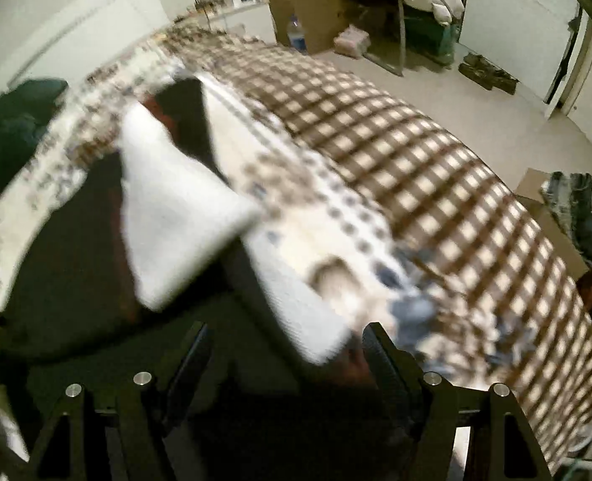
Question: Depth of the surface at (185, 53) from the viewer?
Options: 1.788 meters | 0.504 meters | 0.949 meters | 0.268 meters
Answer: 0.504 meters

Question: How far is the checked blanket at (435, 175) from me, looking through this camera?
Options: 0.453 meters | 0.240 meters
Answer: 0.240 meters

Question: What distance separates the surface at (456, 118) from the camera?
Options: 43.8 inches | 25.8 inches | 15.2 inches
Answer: 43.8 inches

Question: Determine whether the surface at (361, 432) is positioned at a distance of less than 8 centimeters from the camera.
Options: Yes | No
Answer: No

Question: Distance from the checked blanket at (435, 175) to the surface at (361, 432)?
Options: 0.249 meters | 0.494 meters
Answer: 0.249 meters

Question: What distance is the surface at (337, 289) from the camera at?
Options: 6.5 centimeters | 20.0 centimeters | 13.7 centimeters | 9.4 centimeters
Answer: 20.0 centimeters

